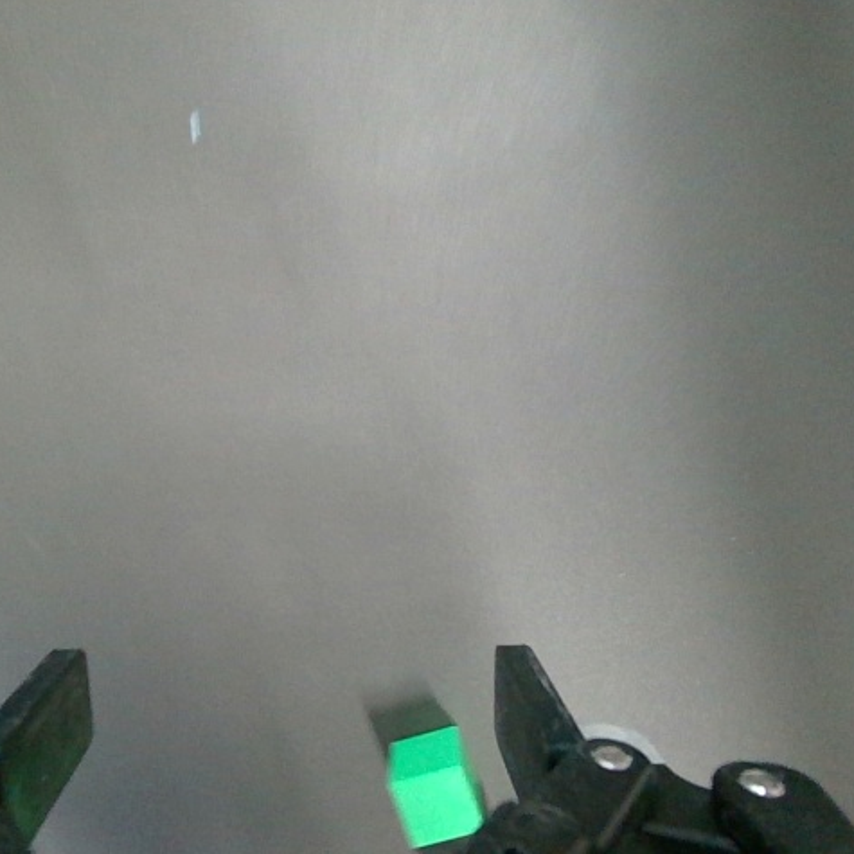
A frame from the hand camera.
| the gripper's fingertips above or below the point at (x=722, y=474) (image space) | below |
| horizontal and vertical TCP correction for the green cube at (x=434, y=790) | 5 centimeters to the right, then 11 centimeters down |
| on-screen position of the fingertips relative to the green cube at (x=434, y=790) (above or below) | above |
